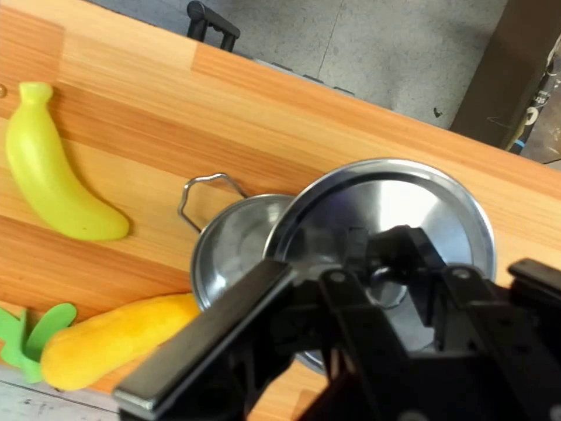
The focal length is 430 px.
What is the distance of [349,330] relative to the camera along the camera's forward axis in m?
0.094

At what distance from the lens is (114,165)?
26.6cm

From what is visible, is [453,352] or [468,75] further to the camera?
[468,75]

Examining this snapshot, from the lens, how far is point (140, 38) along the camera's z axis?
244 mm

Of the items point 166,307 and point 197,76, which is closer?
point 197,76

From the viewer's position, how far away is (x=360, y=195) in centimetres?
17.1

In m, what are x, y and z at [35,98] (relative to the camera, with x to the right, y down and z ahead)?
(-0.132, -0.061, 0.245)

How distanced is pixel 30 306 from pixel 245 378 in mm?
265

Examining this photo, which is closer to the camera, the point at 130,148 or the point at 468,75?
the point at 130,148

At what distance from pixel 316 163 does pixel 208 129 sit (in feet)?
0.218

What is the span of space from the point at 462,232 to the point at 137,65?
195 mm

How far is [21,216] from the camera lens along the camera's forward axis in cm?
28.1

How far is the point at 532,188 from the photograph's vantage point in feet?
0.823

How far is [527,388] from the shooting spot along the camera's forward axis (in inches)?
2.80

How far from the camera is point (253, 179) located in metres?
0.262

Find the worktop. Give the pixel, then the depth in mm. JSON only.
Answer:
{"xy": [176, 126], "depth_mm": 256}

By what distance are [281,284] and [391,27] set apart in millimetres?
776

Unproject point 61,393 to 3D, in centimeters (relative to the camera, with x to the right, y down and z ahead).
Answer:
(-15.3, 12.9, 31.6)
